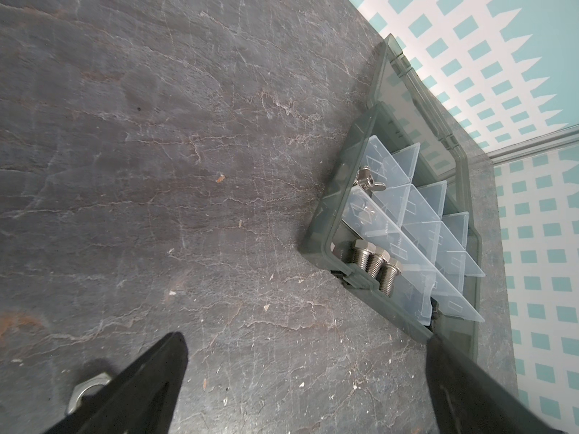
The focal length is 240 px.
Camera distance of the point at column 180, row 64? From the lens, the point at column 180, row 64 is about 20.6 cm away.
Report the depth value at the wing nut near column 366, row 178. Along the camera's viewing axis, the wing nut near column 366, row 178 is 27.8 cm out.
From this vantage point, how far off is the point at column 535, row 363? The depth of the point at column 535, row 363 is 52.8 cm.
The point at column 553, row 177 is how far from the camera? From where the picture was taken, the point at column 553, row 177 is about 57.4 cm away.
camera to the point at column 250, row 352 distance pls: The point at column 250, row 352 appears at a camera distance of 20.4 cm.
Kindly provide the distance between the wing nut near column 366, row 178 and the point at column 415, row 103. Measured in 3D, the distance from the wing nut near column 366, row 178 to the point at column 415, row 103 is 25.6 cm.
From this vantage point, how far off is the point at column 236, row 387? Judging by eye, the point at column 236, row 387 is 19.5 cm from the camera.
